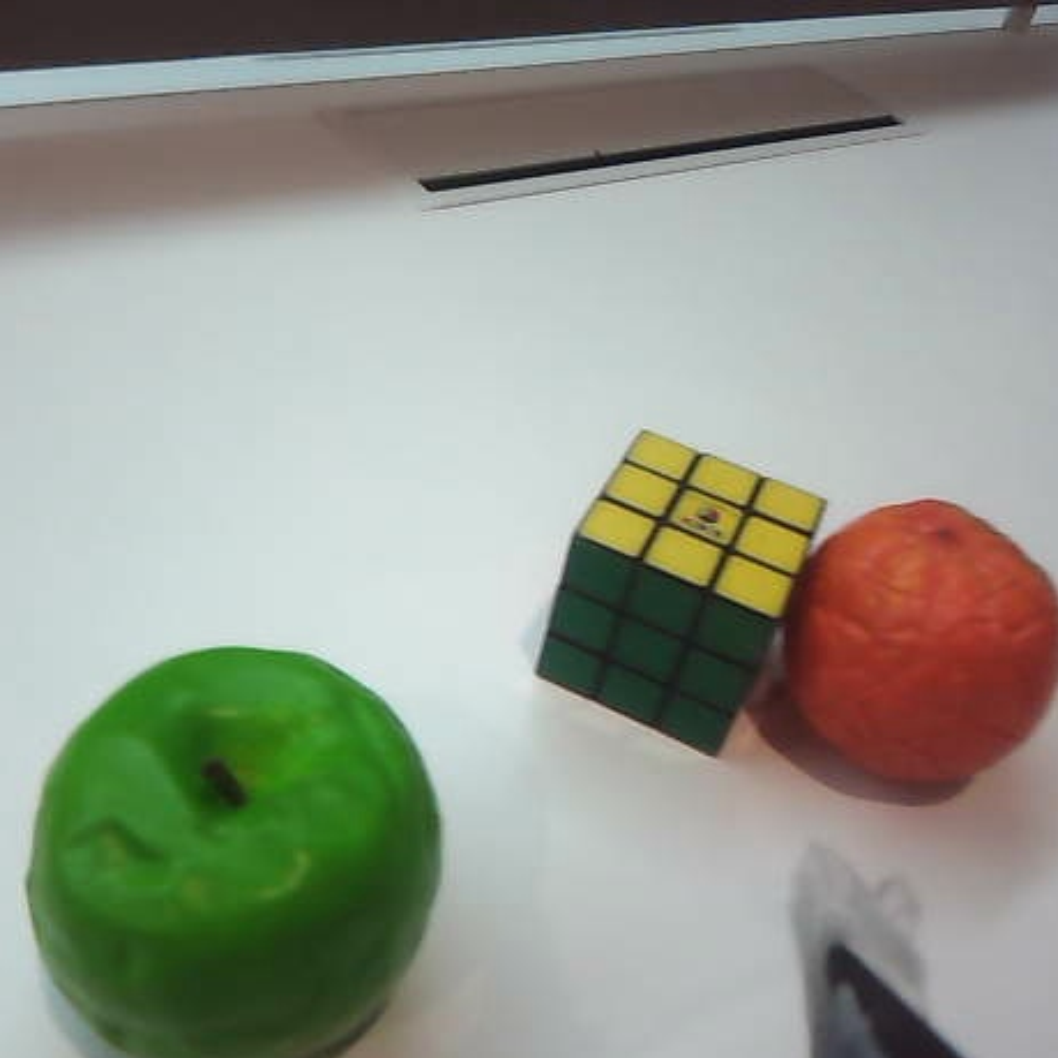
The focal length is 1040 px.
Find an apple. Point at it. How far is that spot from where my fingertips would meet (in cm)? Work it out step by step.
Where the fingertips would meet: at (375, 975), depth ~ 9.5 cm
Apple: at (233, 860), depth ~ 17.9 cm
Forward = object depth - fingertip depth = 17.9 - 9.5 = 8.4 cm
Right of the fingertips ~ -3.2 cm
Down from the fingertips ~ 1.4 cm
Distance = sqrt(forward**2 + right**2 + down**2) = sqrt(8.4**2 + (-3.2)**2 + 1.4**2) = 9.1 cm
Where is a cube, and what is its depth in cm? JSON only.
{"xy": [683, 588], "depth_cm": 26.5}
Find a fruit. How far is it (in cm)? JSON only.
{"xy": [927, 639], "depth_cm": 25.7}
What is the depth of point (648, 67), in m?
0.706
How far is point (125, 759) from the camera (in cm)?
19.0
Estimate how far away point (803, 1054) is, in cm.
24.0
